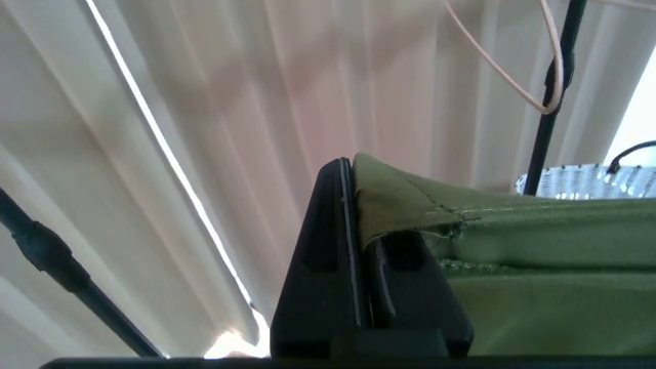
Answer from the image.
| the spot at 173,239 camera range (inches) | 30.9 |
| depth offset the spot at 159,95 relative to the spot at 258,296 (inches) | -14.9 |
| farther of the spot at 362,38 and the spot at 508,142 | spot at 508,142 |
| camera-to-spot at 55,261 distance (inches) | 14.1 |
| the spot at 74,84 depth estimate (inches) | 22.0 |
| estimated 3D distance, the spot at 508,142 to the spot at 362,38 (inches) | 24.3 |
